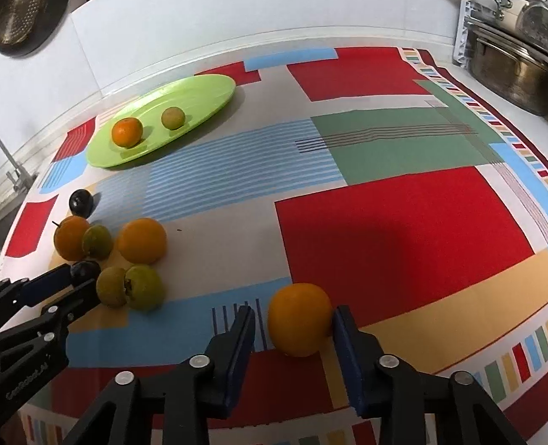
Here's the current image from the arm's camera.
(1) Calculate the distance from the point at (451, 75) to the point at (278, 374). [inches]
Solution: Around 20.1 in
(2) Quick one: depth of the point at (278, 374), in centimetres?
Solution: Around 11.3 cm
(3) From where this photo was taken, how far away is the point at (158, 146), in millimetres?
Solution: Around 230 mm
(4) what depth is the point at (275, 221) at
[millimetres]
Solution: Around 173 mm
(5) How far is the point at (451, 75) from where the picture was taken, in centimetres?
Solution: Around 32.5 cm
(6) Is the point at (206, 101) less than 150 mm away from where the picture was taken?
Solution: No
